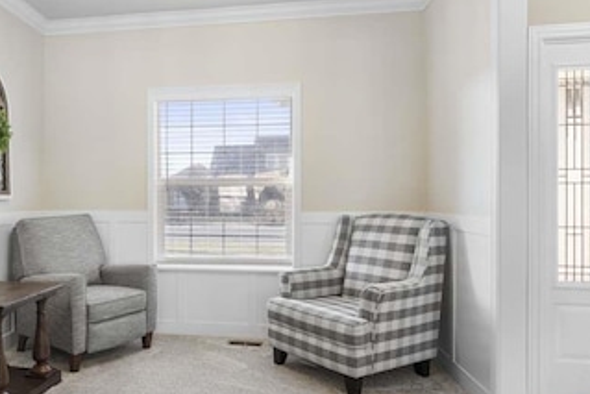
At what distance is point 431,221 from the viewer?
3.78m

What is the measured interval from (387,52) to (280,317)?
2.21 meters

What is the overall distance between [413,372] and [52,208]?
3060mm

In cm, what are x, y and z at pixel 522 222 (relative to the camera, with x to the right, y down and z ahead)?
(106, 13, 294)

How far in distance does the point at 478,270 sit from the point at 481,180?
49cm

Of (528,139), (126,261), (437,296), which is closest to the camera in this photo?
(528,139)

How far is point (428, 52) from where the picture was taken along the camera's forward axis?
4.37 m

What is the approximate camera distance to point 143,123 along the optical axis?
4436 mm

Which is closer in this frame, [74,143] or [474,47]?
[474,47]

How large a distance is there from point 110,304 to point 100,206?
122 centimetres

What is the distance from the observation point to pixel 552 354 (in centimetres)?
328

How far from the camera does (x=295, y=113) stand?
4424 mm

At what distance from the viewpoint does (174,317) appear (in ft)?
14.1

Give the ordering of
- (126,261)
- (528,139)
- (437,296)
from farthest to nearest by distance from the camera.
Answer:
(126,261) → (437,296) → (528,139)

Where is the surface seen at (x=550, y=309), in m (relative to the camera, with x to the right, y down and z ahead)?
(1.33, 0.61, 3.27)

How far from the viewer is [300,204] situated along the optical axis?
4.41 metres

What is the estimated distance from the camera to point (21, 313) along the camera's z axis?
3493 mm

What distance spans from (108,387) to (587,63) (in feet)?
10.3

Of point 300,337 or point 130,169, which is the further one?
point 130,169

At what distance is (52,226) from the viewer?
3.81m

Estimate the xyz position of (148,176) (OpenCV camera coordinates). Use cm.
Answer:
(-122, -17, 443)

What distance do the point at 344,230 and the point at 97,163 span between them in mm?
2086
